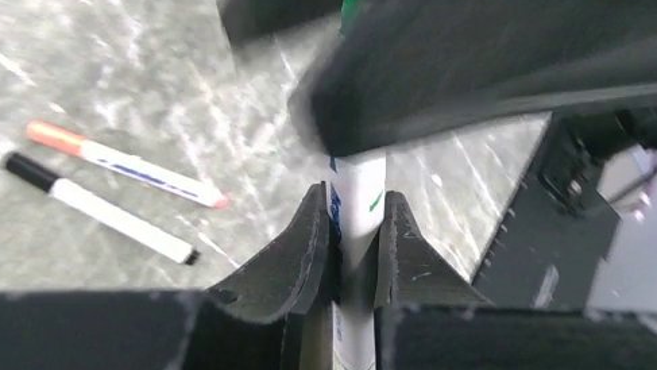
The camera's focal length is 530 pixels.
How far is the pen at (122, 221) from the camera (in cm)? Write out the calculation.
True span ~ 12.3 cm
Edge pixels: (6, 159), (195, 261)
Span in pixels = sqrt((195 - 6)**2 + (261 - 159)**2) = 215 px
Distance = focal length * true span / span in pixels = 530 * 12.3 / 215 = 30.3 cm
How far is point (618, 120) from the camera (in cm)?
53.8
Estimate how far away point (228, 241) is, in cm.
35.5
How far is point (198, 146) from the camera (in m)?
0.369
